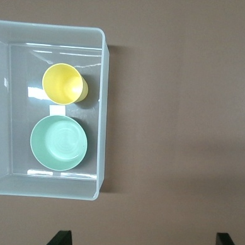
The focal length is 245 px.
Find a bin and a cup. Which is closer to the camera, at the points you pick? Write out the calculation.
Bin: at (102, 113), depth ≈ 48.1 cm
Cup: at (63, 82), depth ≈ 53.3 cm
Comparison: 48.1 < 53.3
Closer to the camera: bin
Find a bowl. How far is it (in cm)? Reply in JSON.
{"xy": [58, 143], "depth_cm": 56.1}
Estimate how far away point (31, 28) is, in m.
0.445
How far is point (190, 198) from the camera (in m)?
0.591
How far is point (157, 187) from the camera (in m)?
0.584
